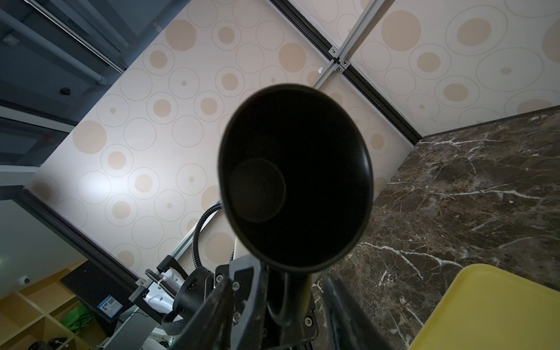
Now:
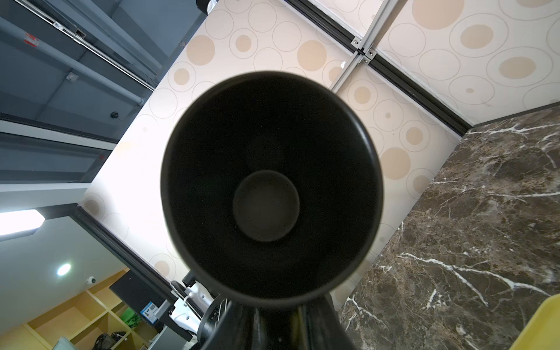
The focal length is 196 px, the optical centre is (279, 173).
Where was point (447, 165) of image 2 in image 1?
[401, 169]
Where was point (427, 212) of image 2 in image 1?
[383, 207]
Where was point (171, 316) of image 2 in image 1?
[145, 298]
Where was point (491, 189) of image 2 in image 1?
[432, 189]
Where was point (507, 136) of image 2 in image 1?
[446, 147]
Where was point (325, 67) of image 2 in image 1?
[304, 70]
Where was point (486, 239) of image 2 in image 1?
[425, 228]
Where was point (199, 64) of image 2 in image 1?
[178, 49]
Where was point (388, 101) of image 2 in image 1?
[357, 109]
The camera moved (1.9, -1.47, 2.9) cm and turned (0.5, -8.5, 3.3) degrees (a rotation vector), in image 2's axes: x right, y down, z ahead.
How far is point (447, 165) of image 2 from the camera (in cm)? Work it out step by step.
Same point in image 1: (401, 169)
Lens distortion: small
With the camera's turn undone = (401, 169) rotated by (-0.5, 8.5, -3.3) degrees = (445, 162)
Shift in y = 162 - 165 = -3 px, too small to triangulate
Estimated depth ≈ 59.4 cm
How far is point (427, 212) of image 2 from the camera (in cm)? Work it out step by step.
Same point in image 1: (383, 207)
Lens distortion: small
With the camera's turn undone = (383, 207) rotated by (-0.5, 8.5, -3.3) degrees = (426, 205)
Shift in y = 205 - 212 = -7 px, too small to triangulate
Estimated depth ≈ 54.7 cm
